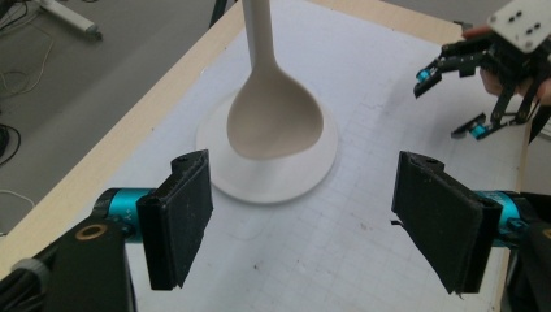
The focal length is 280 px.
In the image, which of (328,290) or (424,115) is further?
(424,115)

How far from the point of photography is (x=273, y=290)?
0.33 m

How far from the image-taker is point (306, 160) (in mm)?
396

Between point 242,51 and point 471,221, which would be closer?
point 471,221

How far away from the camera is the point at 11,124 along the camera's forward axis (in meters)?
1.19

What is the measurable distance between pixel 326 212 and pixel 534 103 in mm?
267

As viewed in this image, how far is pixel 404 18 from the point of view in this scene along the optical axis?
57.3 centimetres

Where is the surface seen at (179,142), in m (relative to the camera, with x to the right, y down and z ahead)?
(-0.144, -0.021, 0.424)

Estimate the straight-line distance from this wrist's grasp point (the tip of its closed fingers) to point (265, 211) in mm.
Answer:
269

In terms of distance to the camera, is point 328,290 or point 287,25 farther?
point 287,25

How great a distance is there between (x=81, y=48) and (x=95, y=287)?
1730 millimetres

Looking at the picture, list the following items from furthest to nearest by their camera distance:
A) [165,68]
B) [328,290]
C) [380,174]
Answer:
[165,68] → [380,174] → [328,290]

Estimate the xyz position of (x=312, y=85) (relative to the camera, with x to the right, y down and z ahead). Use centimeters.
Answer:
(6.2, -11.9, 47.4)

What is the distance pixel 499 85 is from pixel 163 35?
147.8cm

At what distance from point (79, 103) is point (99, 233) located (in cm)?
145.6

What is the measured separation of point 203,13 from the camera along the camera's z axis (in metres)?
1.51

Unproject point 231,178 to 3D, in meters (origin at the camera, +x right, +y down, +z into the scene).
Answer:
(-0.059, 0.031, 0.385)

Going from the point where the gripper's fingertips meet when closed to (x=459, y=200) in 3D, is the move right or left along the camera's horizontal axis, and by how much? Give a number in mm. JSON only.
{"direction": "right", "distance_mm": 39}

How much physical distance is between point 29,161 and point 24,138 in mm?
125

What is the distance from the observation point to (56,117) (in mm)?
1205

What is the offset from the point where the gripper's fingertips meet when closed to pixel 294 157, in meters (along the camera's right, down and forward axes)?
(0.017, -0.005, 0.285)

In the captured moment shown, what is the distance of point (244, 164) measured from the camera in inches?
15.51

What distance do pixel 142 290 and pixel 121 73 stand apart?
1263 millimetres

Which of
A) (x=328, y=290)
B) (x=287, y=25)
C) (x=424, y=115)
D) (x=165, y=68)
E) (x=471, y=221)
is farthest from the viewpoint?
(x=165, y=68)

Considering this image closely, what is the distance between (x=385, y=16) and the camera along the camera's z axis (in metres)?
0.58

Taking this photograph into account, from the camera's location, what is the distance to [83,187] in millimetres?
402

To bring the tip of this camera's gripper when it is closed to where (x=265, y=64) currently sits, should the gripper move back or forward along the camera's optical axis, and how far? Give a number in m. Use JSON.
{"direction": "forward", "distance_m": 0.154}
